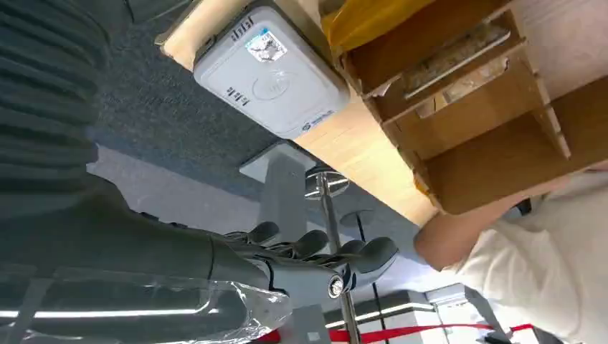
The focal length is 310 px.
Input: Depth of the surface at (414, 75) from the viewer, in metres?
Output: Approx. 0.193 metres.
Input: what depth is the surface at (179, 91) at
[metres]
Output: Approx. 1.192 metres.
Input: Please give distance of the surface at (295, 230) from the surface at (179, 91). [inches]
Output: Approx. 29.9 inches.
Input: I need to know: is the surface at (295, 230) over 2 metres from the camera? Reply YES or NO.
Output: NO.
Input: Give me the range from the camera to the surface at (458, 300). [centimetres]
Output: Approx. 532.0 centimetres.
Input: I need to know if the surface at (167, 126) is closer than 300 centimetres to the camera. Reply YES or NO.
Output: YES.
